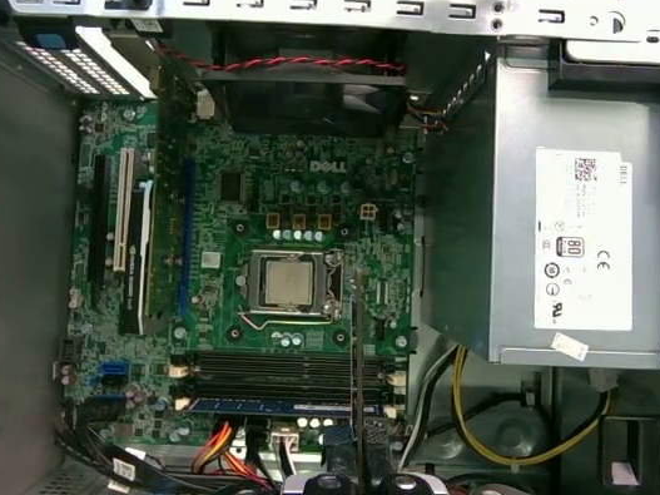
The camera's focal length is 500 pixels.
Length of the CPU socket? 6.6 cm
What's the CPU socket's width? 4.5 cm
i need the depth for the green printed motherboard 35.5 cm
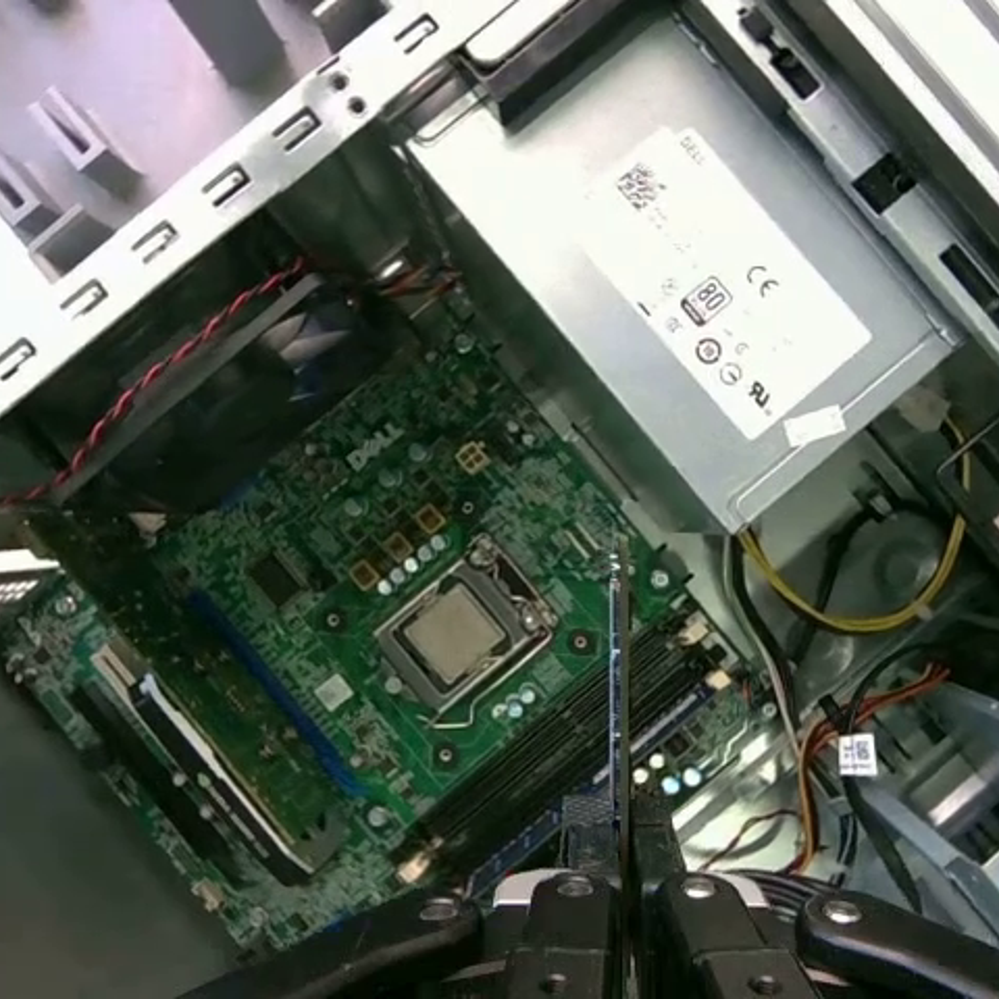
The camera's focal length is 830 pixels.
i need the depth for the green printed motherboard 35.2 cm
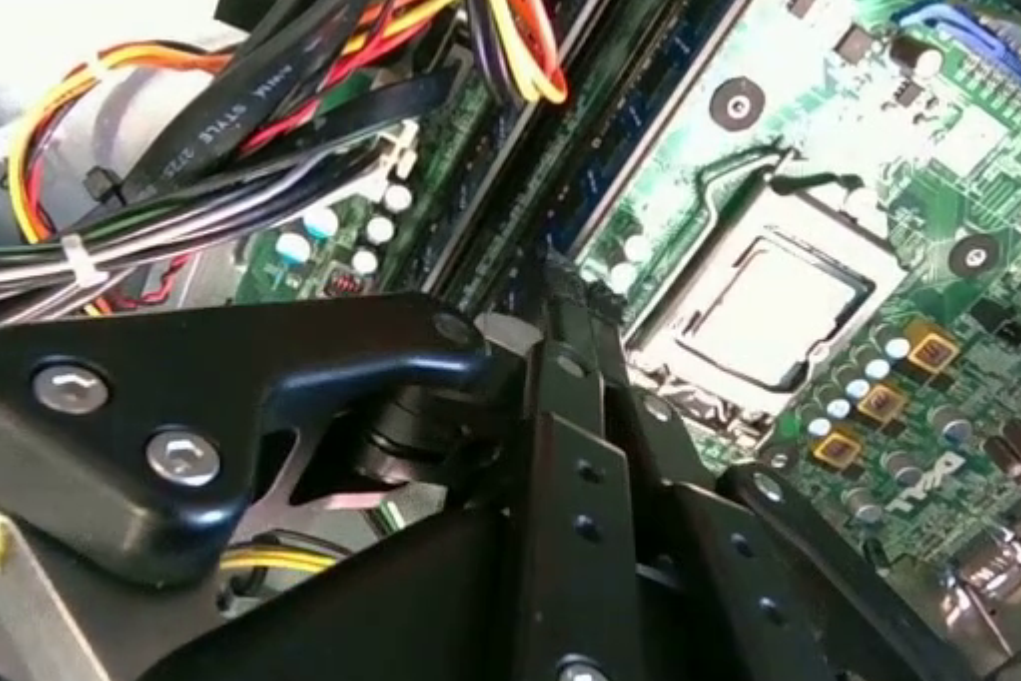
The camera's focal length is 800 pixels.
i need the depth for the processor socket 19.2 cm
